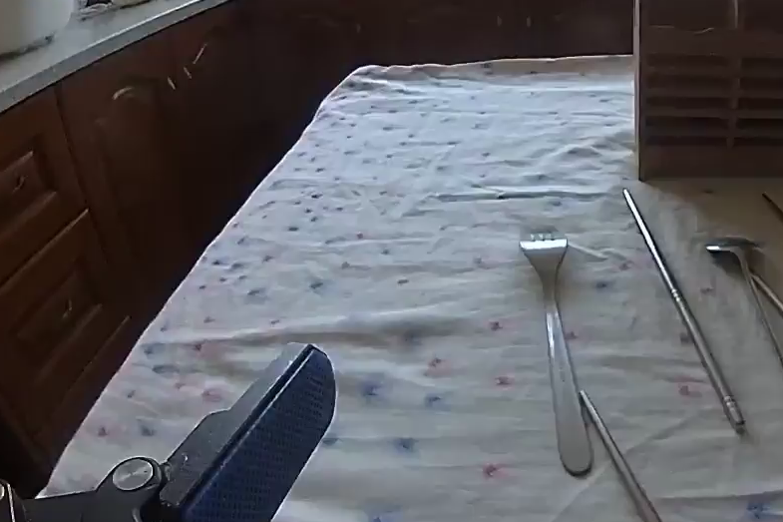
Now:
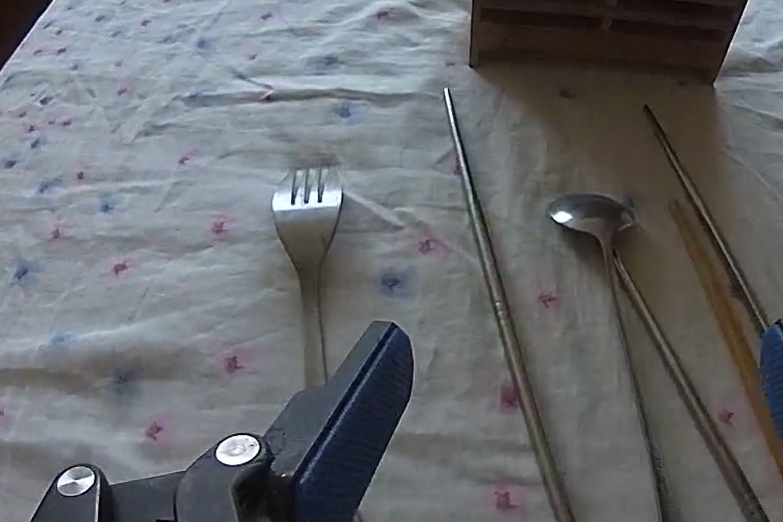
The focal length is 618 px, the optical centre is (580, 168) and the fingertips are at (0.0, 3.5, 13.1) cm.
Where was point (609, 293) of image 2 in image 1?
[747, 287]
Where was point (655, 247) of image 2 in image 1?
[777, 264]
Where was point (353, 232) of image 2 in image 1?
[574, 262]
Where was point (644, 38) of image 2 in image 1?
[757, 149]
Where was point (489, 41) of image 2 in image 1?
[652, 161]
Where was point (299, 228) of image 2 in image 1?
[543, 256]
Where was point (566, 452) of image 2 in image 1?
[725, 366]
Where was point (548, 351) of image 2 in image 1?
[709, 316]
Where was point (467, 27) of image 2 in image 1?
[635, 157]
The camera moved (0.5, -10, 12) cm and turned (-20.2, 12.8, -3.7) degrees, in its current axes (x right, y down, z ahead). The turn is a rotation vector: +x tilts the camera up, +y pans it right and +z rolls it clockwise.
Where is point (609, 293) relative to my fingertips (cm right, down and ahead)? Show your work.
Same point in image 1: (747, 287)
Lens distortion: small
Corrected for the turn = (747, 287) rotated by (20.2, -12.8, 3.7) degrees = (603, 71)
Disparity in y = 71 - 293 = -222 px
Pixels from centre = 71 - 168 = -97 px
Depth = (focal length * move down - pixels from centre * move ahead) / disparity = (618 * (-10) - (-97) * 12) / (-222) = (-6180 - (-1164)) / (-222) = -5016 / (-222) = 22.6 cm
Right of the camera = (x - centre x) * depth / focal length = (609 - 580) * 22.6 / 618 = 1.1 cm
Down from the camera = (y - centre y) * depth / focal length = (293 - 168) * 22.6 / 618 = 4.6 cm
Offset = (right, down, depth) - fingertips = (1.1, 4.6, 22.6) - (0.0, 3.5, 13.1) = (1.1, 1.1, 9.5) cm
Would closing now pinch that exact spot? no
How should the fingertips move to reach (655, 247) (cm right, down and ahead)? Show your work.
Same point in image 1: (777, 264)
Lens distortion: small
Corrected for the turn = (777, 264) rotated by (20.2, -12.8, 3.7) degrees = (633, 51)
Disparity in y = 51 - 247 = -196 px
Pixels from centre = 51 - 168 = -117 px
Depth = (focal length * move down - pixels from centre * move ahead) / disparity = (618 * (-10) - (-117) * 12) / (-196) = (-6180 - (-1404)) / (-196) = -4776 / (-196) = 24.4 cm
Right of the camera = (x - centre x) * depth / focal length = (655 - 580) * 24.4 / 618 = 3.0 cm
Down from the camera = (y - centre y) * depth / focal length = (247 - 168) * 24.4 / 618 = 3.1 cm
Offset = (right, down, depth) - fingertips = (3.0, 3.1, 24.4) - (0.0, 3.5, 13.1) = (3.0, -0.4, 11.3) cm
Would closing now pinch that exact spot? no
